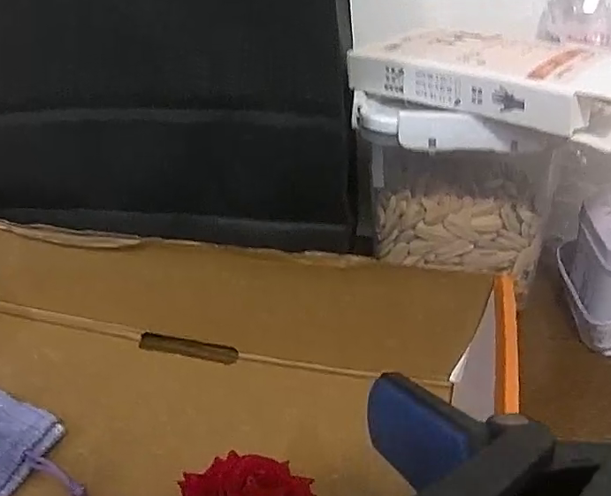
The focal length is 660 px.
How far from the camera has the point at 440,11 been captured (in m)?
0.40

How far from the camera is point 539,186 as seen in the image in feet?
1.11

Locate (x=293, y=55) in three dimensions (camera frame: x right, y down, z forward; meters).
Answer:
(-0.004, -0.092, 0.307)

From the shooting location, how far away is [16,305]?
38.2 centimetres

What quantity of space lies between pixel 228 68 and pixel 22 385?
0.20m

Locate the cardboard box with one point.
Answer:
(474, 363)

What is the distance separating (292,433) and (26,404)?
13.1 centimetres

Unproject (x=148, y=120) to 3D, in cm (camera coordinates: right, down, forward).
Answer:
(-8.3, -6.8, 34.0)

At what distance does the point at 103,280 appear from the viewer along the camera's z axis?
1.158 ft

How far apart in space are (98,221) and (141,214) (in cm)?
2.7

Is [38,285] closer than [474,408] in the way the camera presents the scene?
No

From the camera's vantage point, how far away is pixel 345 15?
31.2 cm

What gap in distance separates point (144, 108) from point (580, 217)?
0.26 metres

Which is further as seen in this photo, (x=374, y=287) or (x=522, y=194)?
(x=522, y=194)

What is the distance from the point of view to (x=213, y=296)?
0.34 m

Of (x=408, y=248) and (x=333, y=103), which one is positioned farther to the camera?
(x=408, y=248)

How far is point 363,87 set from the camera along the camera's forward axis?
0.33 meters

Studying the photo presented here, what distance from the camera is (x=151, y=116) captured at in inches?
13.33
